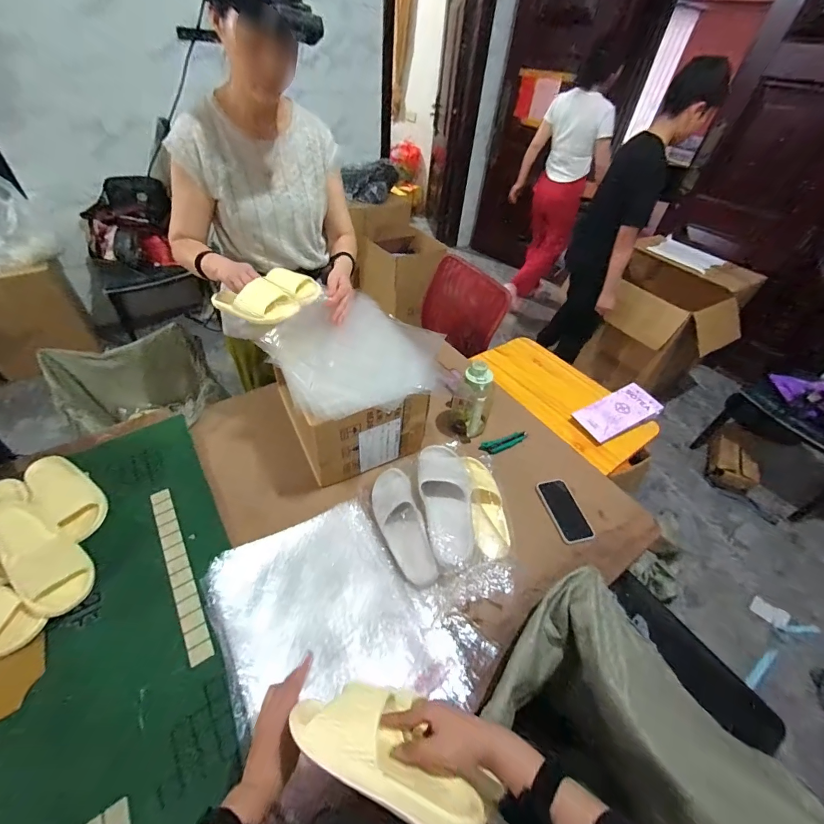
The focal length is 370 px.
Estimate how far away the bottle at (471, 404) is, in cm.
101.9
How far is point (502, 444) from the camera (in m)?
1.030
